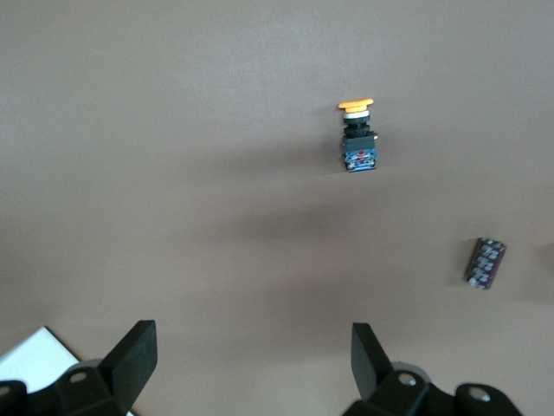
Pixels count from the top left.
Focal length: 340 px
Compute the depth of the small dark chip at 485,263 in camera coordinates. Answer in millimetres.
424 mm
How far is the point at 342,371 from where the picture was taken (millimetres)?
512 mm
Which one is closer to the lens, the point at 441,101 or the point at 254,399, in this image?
The point at 441,101
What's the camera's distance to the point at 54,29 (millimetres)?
385 mm
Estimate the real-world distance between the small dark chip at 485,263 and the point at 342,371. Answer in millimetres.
260 mm
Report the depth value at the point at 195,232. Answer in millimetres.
453 mm
